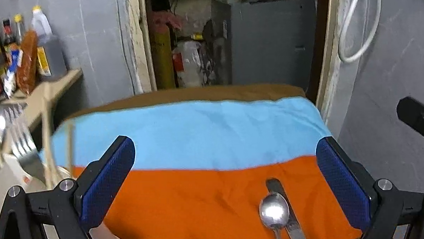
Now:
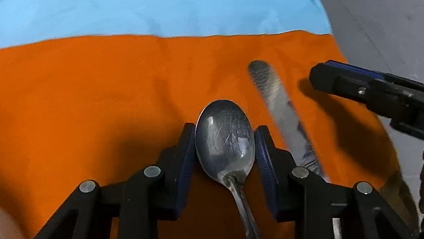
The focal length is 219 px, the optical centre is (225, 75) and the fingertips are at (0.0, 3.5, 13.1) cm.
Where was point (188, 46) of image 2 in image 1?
[233, 174]
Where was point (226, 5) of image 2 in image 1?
[254, 148]
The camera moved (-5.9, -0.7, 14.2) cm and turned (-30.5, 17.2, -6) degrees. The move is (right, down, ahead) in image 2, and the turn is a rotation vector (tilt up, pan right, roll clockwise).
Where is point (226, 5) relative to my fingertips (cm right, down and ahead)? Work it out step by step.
In image 1: (254, 148)
Lens distortion: small
Corrected for the turn = (254, 148) rotated by (30.5, -17.2, 6) degrees = (185, 27)
Parallax in x = 185 − 226 = -41 px
Pixels from centre = 185 − 225 = -40 px
Depth = (focal length × move right − pixels from centre × move ahead) ÷ parallax = (219 × (-5.9) − (-40) × 14.2) ÷ (-41) = (-1292.1 − (-568)) ÷ (-41) = -724.1 ÷ (-41) = 17.7 cm
Right of the camera ≈ 0.0 cm
Down from the camera ≈ -5.9 cm
From the fingertips = (right, down, depth) − fingertips = (0.0, -5.9, 17.7) − (0.0, 3.5, 13.1) = (0.0, -9.4, 4.6) cm
Between the fingers? no
